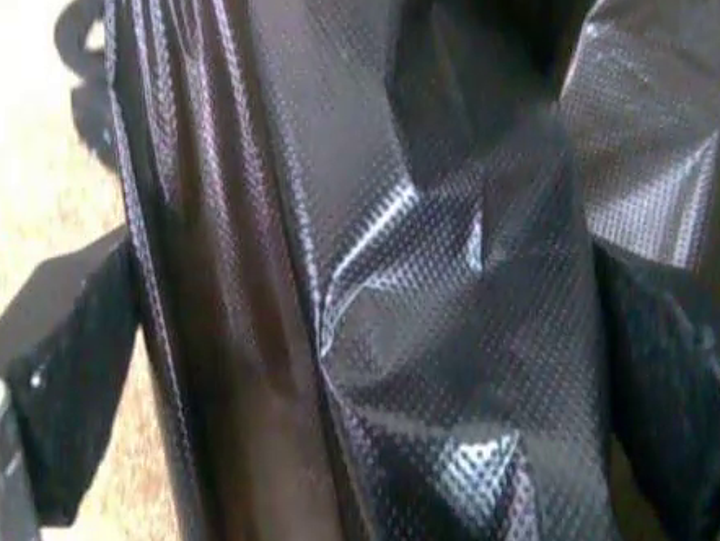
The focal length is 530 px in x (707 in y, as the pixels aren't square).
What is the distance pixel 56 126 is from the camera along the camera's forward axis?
33.4 cm

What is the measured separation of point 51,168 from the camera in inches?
12.85

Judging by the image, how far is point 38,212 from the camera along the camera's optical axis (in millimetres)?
317

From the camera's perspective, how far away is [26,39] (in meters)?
0.34

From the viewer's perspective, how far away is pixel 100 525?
0.29 meters

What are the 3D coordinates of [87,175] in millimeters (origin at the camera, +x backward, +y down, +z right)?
(-333, -48, -183)

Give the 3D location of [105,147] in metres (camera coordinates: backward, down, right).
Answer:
(-0.342, -0.063, -0.175)

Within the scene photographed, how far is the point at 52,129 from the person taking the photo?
1.092 ft

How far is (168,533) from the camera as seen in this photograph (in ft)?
0.97

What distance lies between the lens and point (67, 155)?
0.33 m

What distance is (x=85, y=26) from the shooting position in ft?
1.17
